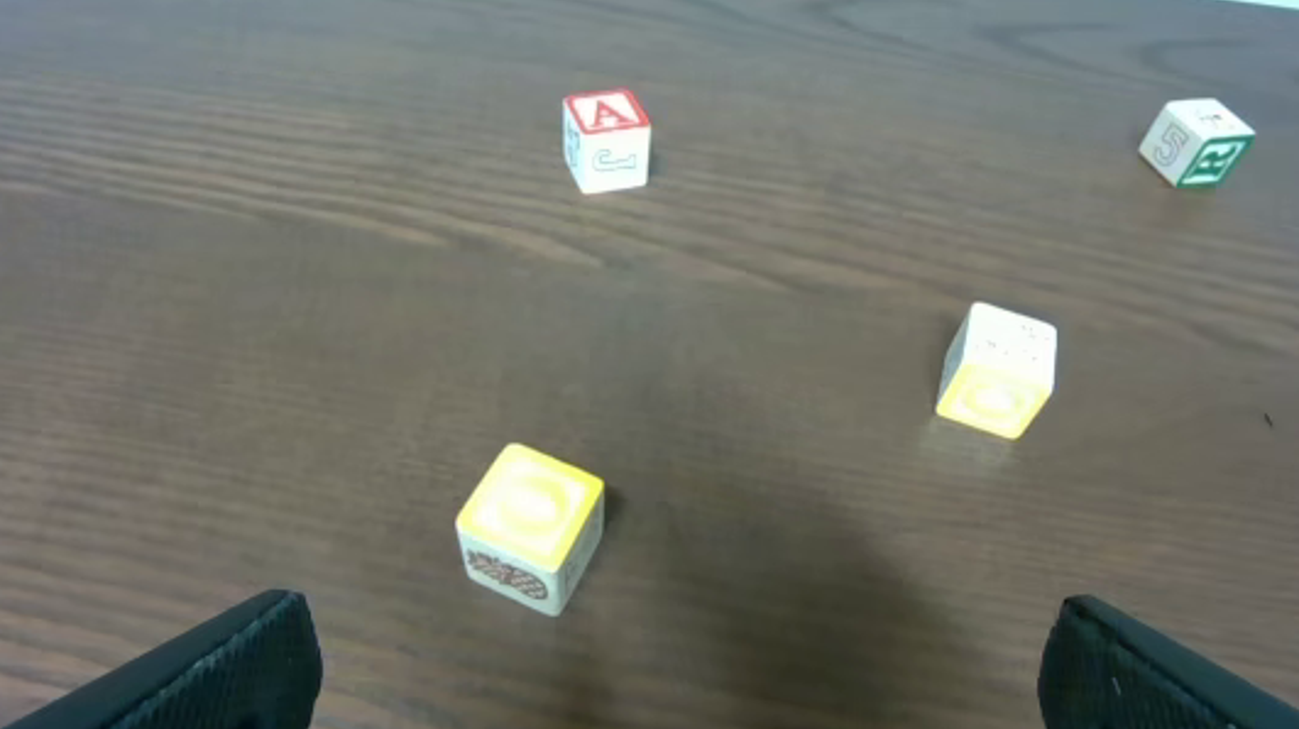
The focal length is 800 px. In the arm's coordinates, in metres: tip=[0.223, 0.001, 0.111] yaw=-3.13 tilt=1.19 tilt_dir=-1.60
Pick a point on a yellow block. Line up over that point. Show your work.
Yellow block: at (534, 500)
Where the gripper would land: below the image
Error right in the image: about -0.027 m
Error up in the image: about 0.072 m
Image right, in the arm's axes = (cos(yaw), sin(yaw)) = (cos(-3.13), sin(-3.13)) = (-1.000, -0.012)
Image up, in the arm's axes = (-sin(yaw), cos(yaw)) = (0.012, -1.000)
Move = error right * image right + error up * image up = -0.027 * (-1.000, -0.012) + 0.072 * (0.012, -1.000) = (0.028, -0.072) m
Target = tip + move = (0.223, 0.001) + (0.028, -0.072) = (0.251, -0.071) m
Distance to move = sqrt(0.028^2 + (-0.072)^2) = 0.077 m
Lined up before the move (within 0.02 m)? 0.077 >= 0.02, so no
